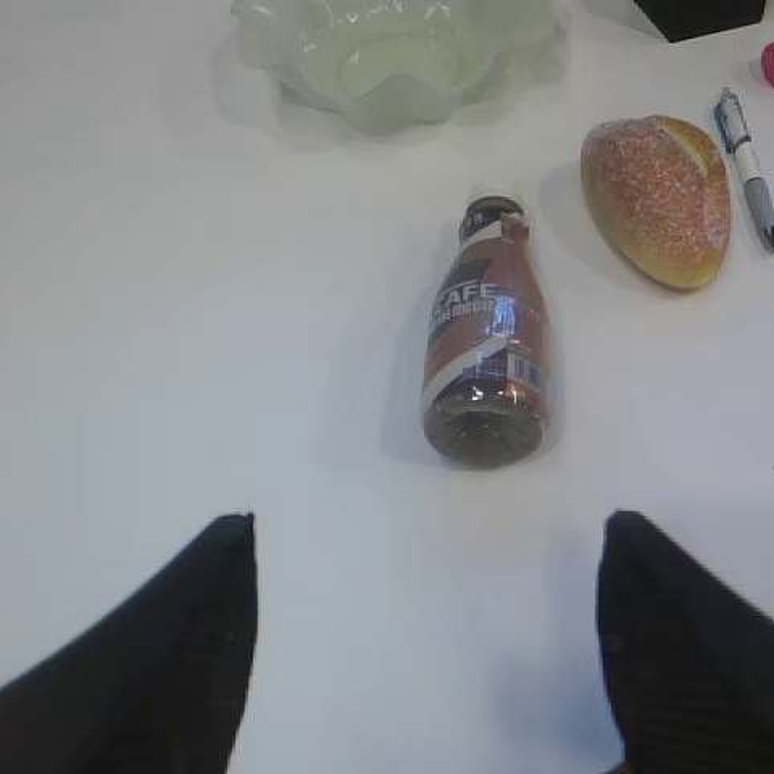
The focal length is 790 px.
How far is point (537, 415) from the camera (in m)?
0.339
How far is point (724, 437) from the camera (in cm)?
37.6
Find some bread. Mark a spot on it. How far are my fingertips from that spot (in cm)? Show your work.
Where the fingertips would meet: at (427, 569), depth ≈ 12.0 cm
Bread: at (657, 184), depth ≈ 40.1 cm
Forward = object depth - fingertip depth = 40.1 - 12.0 = 28.1 cm
Right of the fingertips ≈ 12.1 cm
Down from the fingertips ≈ -12.1 cm
Straight-line distance = √(forward² + right² + down²) = √(28.1² + 12.1² + (-12.1)²) = 32.9 cm
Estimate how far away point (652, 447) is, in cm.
37.6
